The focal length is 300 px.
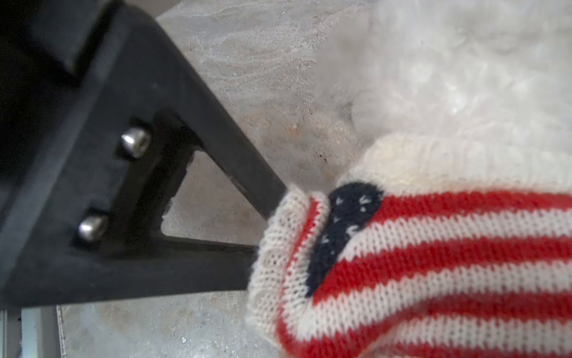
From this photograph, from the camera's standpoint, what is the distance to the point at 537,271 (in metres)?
0.063

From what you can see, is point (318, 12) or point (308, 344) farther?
point (318, 12)

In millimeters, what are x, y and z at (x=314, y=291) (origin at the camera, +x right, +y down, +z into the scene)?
(8, 29, 80)

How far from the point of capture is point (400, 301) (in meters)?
0.070

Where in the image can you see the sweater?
(519,293)

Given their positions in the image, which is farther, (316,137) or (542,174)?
(316,137)

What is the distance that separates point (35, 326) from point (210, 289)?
0.173m

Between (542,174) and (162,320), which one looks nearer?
(542,174)

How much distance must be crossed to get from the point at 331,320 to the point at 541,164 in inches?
2.77

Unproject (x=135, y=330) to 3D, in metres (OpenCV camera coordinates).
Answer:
(-0.084, 0.082, 0.179)

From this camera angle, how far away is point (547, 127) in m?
0.093

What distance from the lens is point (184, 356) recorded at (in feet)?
0.537

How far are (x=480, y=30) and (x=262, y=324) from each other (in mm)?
116

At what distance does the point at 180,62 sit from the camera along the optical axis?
0.260 feet

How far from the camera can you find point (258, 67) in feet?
0.976

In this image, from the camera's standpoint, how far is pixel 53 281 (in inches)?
2.74

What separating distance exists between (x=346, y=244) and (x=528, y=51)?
8.9 cm

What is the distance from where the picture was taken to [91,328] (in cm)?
18.6
